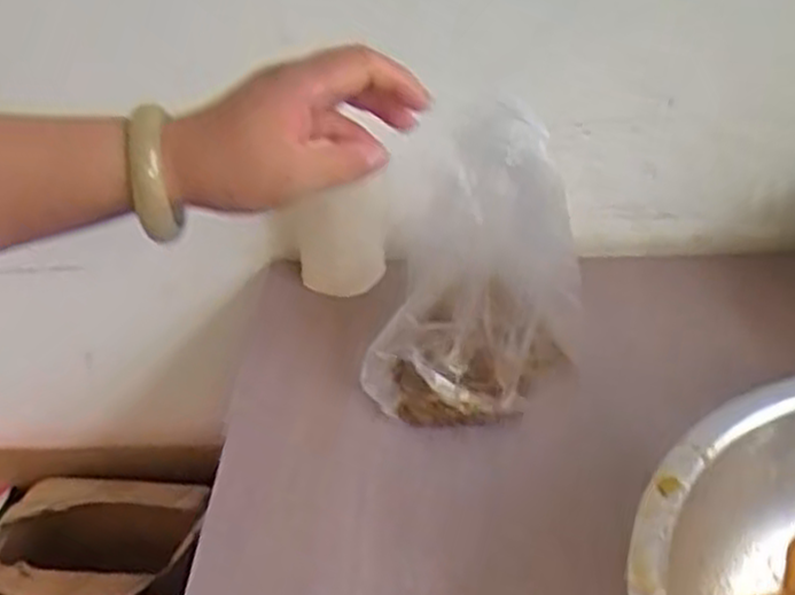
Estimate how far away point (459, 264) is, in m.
0.630
